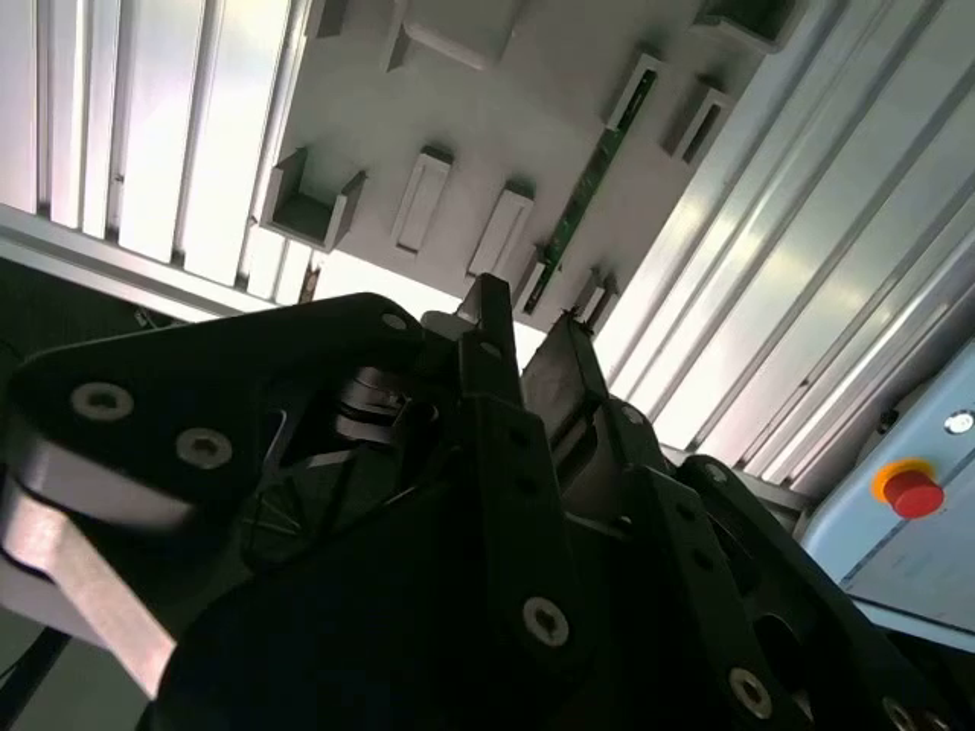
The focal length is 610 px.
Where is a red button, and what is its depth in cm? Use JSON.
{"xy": [911, 494], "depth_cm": 35.8}
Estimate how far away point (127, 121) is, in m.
0.326
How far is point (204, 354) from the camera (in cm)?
8.3
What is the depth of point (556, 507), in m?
0.081
